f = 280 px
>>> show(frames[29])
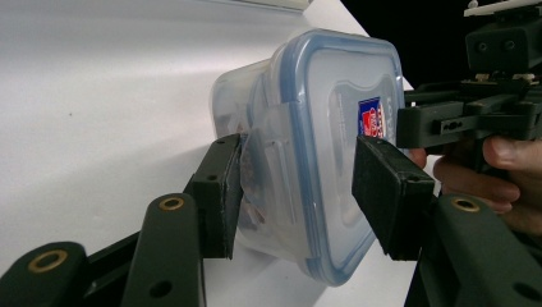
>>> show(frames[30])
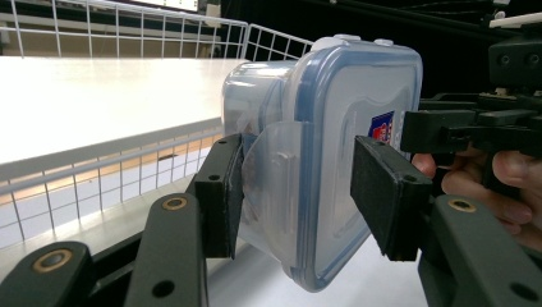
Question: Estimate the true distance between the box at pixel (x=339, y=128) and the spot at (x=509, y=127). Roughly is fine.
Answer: 117 mm.

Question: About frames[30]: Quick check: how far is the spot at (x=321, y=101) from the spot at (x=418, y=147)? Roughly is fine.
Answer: 91 mm.

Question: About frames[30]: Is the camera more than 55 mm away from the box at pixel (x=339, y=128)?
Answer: Yes.

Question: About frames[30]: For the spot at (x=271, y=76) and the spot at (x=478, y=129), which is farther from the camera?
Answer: The spot at (x=478, y=129).

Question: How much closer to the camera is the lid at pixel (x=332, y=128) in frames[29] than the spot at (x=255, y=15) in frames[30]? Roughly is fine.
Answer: 1250 mm.

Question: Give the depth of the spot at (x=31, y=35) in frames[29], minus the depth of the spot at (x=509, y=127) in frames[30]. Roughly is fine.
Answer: -30 mm.

